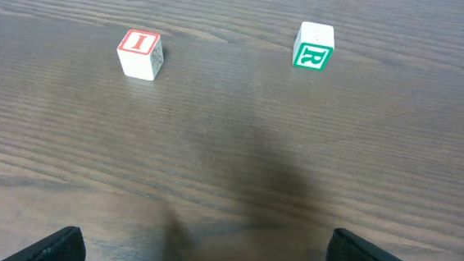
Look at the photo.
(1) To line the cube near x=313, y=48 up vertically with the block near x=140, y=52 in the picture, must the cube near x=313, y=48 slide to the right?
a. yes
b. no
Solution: b.
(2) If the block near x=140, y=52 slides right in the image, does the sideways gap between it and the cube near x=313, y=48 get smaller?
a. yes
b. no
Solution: a.
